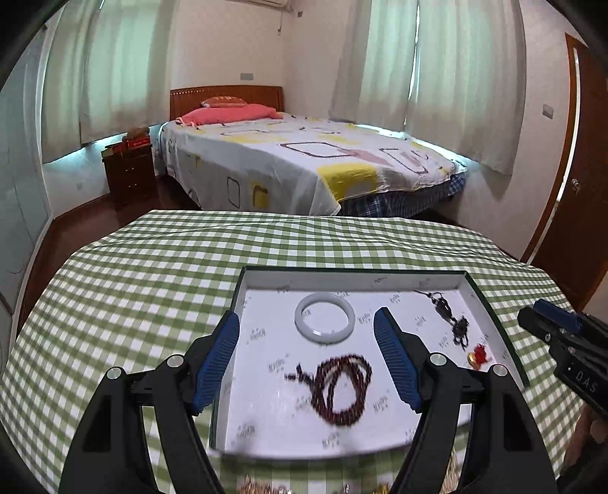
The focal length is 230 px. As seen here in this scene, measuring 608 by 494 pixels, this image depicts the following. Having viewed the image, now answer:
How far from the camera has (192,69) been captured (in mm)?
1570

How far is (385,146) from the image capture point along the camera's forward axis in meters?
1.067

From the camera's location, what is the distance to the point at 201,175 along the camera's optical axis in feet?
3.345

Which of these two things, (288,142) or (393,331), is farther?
(288,142)

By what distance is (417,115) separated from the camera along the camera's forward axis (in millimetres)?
1385

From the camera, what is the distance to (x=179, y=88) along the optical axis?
160.4cm

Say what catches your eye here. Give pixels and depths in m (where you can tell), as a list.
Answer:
- white stone bangle [325, 317]
- shallow white-lined box [353, 279]: 0.297 m
- green checked counter [152, 266]: 0.308 m

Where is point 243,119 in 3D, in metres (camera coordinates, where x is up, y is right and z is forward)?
(1.157, -0.550, 1.720)

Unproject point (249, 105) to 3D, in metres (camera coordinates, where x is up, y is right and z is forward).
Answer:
(1.400, -0.541, 1.834)

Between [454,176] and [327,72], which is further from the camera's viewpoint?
[327,72]

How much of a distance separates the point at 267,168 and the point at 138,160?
62.90 inches

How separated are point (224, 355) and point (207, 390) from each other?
2.4 cm

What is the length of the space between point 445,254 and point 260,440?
42.3cm

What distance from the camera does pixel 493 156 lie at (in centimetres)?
108.2

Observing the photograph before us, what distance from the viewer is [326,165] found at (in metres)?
0.560

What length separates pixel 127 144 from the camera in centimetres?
133.9

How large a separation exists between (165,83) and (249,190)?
184.9 cm

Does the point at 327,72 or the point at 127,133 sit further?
the point at 327,72
